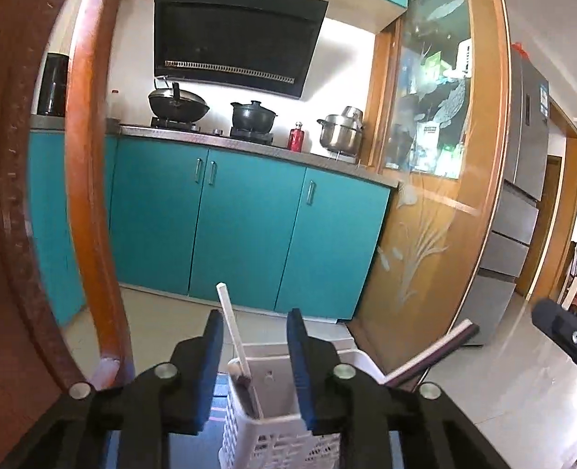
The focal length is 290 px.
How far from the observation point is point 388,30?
4.491 feet

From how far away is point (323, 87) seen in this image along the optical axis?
60.99 inches

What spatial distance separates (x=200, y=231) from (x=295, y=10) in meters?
1.184

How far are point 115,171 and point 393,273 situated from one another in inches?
50.09

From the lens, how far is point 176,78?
134.6 cm

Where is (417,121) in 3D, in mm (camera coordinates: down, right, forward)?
(-516, 601, 1142)

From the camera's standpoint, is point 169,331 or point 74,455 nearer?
point 74,455

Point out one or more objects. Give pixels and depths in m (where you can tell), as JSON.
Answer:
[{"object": "white perforated utensil basket", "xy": [279, 440], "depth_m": 0.189}, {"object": "dark chopstick", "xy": [437, 357], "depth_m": 0.197}, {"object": "glass sliding door", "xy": [442, 180]}]

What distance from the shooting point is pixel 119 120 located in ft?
4.392

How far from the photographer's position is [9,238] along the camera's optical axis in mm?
97

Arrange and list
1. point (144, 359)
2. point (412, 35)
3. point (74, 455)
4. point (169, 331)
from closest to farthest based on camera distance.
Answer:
point (74, 455) → point (144, 359) → point (169, 331) → point (412, 35)

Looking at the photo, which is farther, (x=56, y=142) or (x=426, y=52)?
(x=426, y=52)

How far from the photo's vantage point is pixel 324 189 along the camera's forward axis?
3.953ft

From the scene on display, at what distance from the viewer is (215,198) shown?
1155 mm

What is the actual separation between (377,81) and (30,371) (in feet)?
6.162

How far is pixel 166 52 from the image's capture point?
4.049 ft

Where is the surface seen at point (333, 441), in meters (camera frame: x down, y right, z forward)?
(0.199, 0.051, 0.222)

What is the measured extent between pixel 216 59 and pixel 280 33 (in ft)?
1.230
